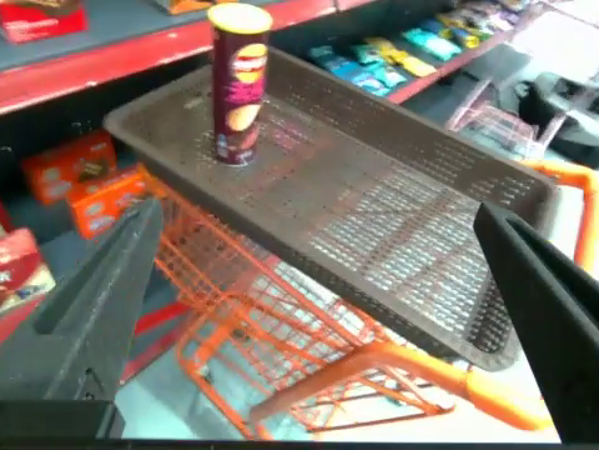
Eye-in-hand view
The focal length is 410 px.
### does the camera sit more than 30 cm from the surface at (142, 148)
yes

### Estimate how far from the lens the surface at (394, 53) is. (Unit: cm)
approximately 144.1 cm

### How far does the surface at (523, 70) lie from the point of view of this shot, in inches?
approximately 94.7 in

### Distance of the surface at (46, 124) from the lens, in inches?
approximately 30.1 in

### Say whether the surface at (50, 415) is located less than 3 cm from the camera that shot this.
no

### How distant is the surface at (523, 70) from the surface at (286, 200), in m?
approximately 2.404 m

